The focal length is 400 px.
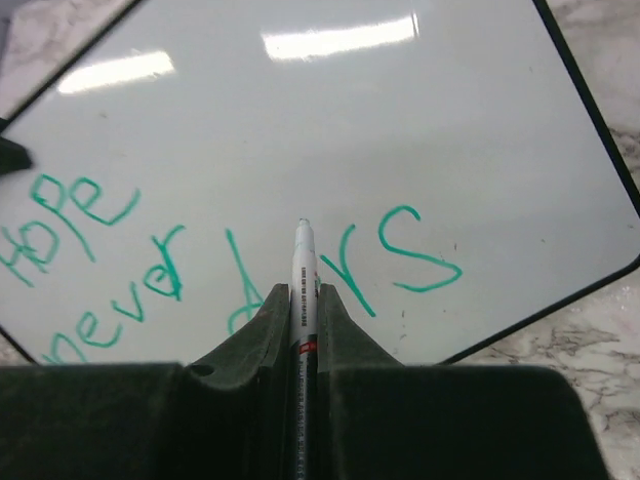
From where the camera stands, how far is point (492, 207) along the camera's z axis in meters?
0.232

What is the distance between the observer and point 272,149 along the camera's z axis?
0.238 meters

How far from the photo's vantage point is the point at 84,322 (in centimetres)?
30.2

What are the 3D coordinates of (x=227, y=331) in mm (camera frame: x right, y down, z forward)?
(-67, 66, 291)

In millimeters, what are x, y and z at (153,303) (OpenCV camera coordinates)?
(-120, 45, 289)

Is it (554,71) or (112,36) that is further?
(112,36)

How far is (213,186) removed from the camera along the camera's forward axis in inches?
9.95

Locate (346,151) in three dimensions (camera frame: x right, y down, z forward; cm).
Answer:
(1.5, -5.1, 23.0)

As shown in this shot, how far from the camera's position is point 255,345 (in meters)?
0.091

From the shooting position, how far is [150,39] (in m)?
0.232

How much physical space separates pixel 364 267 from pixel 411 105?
0.338 feet

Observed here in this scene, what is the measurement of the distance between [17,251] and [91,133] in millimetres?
110

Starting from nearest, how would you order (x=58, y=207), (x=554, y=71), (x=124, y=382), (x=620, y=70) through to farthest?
(x=124, y=382), (x=554, y=71), (x=58, y=207), (x=620, y=70)

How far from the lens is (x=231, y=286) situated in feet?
0.914

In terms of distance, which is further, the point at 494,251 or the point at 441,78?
the point at 494,251

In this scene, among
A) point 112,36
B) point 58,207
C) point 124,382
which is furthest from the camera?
point 58,207

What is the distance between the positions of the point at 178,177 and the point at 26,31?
25.08 inches

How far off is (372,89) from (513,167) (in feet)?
0.289

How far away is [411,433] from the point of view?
3.2cm

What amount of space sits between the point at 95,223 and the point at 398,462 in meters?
0.291

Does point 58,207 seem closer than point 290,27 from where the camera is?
No

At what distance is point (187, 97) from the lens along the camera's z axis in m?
0.238

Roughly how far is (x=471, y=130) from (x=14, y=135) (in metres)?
0.278
